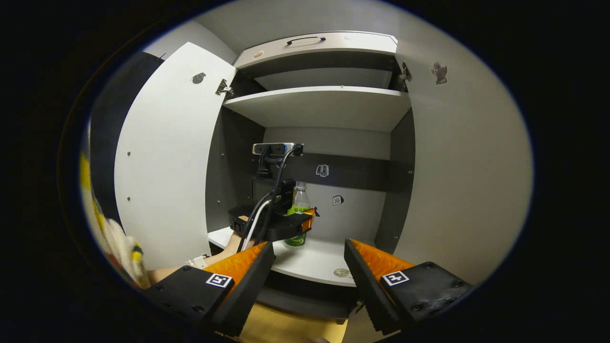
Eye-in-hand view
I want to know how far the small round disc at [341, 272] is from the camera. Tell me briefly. Approximately 29.0 cm.
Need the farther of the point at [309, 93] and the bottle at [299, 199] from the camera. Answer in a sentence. The bottle at [299, 199] is the more distant one.
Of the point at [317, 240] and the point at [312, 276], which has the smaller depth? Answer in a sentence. The point at [312, 276] is closer to the camera.
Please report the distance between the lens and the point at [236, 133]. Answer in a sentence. It's 44.2 cm away.
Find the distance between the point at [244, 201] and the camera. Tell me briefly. Close to 53.4 cm.
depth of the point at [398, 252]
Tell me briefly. Approximately 19.5 cm.
